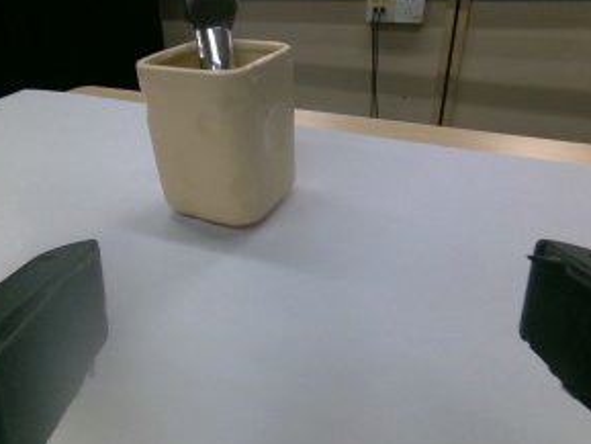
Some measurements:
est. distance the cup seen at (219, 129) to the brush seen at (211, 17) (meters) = 0.09
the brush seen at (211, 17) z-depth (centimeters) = 30
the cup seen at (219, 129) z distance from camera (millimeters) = 263
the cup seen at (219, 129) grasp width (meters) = 0.10
